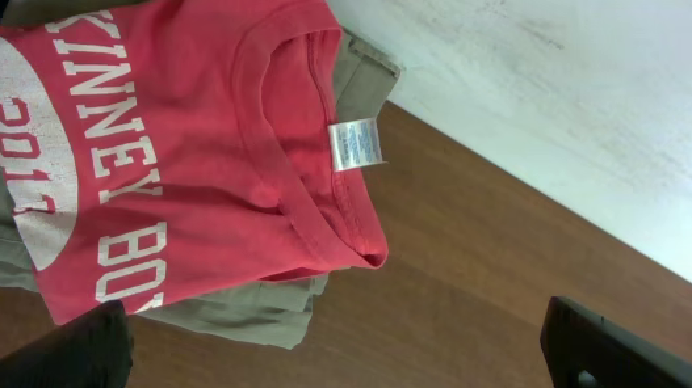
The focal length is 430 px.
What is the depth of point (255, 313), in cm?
32.3
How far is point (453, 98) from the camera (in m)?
0.414
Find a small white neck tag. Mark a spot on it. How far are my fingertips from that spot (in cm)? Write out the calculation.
Where the fingertips would meet: at (336, 322), depth ≈ 9.5 cm
Small white neck tag: at (355, 135), depth ≈ 31.1 cm
Ahead = object depth - fingertip depth = 31.1 - 9.5 = 21.6 cm
Right of the fingertips ≈ 1.2 cm
Down from the fingertips ≈ -6.0 cm
Distance = sqrt(ahead^2 + right^2 + down^2) = sqrt(21.6^2 + 1.2^2 + (-6.0)^2) = 22.4 cm
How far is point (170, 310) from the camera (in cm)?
30.4
